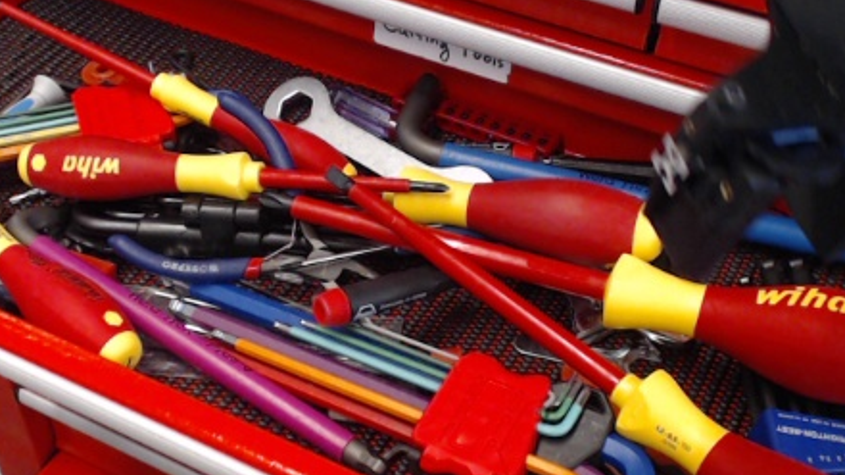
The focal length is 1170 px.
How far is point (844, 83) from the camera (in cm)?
28.1
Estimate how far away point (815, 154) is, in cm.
29.9
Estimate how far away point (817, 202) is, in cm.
35.1
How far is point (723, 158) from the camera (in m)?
0.286
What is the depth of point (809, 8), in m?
0.287
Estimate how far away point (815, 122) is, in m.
0.276
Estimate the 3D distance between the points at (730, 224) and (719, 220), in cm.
0.4
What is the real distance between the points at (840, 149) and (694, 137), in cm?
4.6
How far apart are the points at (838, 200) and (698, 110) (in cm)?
7.7
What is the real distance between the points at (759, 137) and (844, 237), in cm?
7.6
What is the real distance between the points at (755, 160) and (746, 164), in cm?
0.3
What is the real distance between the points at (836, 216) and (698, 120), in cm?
7.8
